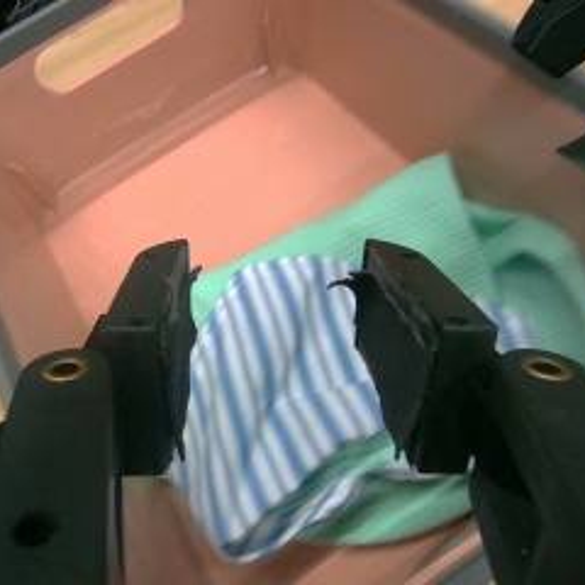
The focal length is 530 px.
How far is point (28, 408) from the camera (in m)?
0.07
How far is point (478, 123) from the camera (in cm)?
19.9
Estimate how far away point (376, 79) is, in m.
0.24
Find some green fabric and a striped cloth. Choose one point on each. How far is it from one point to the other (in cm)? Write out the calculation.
Green fabric: pixel (503, 252), depth ≈ 20.2 cm
Striped cloth: pixel (283, 403), depth ≈ 18.9 cm
Difference across the image ≈ 10.2 cm
Depth difference = 20.2 − 18.9 = 1.3 cm
Straight-line distance = √(difference across the image² + depth difference²) = √(10.2² + 1.3²) = 10.3 cm
